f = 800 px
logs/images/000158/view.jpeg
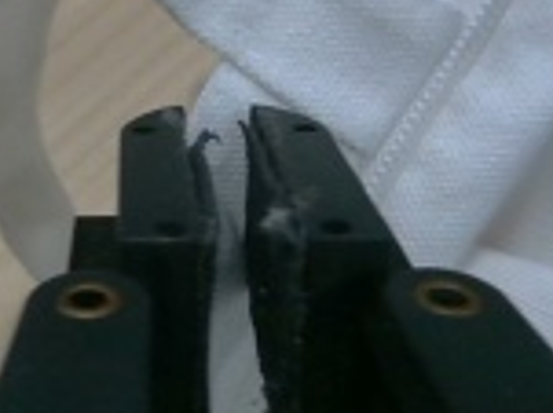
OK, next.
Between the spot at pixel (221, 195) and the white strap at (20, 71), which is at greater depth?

the white strap at (20, 71)

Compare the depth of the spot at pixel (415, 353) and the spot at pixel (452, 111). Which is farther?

the spot at pixel (452, 111)

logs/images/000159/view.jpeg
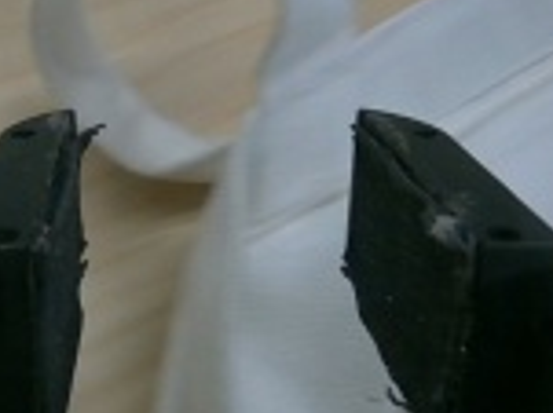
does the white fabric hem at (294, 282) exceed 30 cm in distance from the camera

no

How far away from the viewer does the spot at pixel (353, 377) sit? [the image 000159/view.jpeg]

about 16.7 cm

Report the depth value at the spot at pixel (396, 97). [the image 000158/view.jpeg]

about 14.8 cm

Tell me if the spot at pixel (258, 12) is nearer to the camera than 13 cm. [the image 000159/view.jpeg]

no

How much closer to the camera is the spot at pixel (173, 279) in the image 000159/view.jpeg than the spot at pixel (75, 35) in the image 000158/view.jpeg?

5.9 cm

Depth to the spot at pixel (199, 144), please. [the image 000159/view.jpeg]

about 17.4 cm

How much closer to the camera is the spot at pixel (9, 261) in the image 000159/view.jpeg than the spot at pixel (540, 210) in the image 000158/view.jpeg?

9.2 cm

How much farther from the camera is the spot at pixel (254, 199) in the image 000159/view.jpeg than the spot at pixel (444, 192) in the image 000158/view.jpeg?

2.9 cm

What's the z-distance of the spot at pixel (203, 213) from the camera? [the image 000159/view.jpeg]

about 17.2 cm

